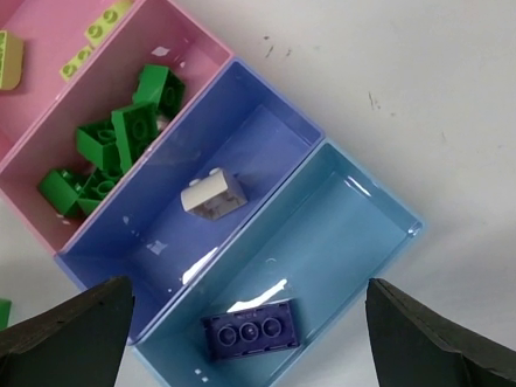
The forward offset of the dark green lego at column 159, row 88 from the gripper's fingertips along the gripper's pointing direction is 19.8 cm.
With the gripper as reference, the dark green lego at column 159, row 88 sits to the left.
